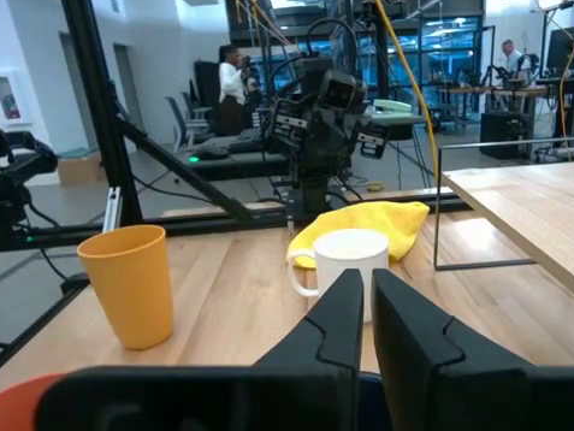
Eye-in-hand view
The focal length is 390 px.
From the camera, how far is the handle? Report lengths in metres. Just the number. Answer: 0.584
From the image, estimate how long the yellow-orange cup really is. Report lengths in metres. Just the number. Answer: 0.134
